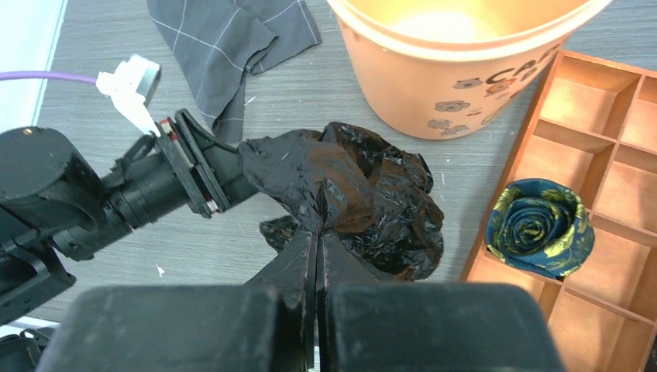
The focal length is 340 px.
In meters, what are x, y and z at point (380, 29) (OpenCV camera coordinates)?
(0.040, -0.113, 0.235)

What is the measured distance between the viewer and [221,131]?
1.697 ft

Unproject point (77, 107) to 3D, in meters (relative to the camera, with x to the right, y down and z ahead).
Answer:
(-0.451, -0.151, 0.605)

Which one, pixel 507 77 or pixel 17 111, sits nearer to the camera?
pixel 507 77

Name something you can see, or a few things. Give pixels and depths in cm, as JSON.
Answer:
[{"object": "tray", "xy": [612, 101], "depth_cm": 41.0}, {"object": "blue roll", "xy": [540, 225], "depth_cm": 35.7}]

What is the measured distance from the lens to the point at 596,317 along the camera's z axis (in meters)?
0.373

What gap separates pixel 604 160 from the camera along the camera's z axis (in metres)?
0.371

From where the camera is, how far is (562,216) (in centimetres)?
33.5

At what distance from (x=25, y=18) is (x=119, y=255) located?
1.709 feet

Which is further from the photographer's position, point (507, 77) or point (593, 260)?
point (593, 260)

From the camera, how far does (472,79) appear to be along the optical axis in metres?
0.263

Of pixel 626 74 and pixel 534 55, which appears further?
pixel 626 74

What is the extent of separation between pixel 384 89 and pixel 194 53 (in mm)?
365

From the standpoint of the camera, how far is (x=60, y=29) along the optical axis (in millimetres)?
652

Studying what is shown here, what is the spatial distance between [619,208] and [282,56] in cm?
49.1

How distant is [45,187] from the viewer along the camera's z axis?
0.210 m

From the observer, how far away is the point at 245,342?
0.032 meters

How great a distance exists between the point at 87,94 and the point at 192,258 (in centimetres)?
37.7
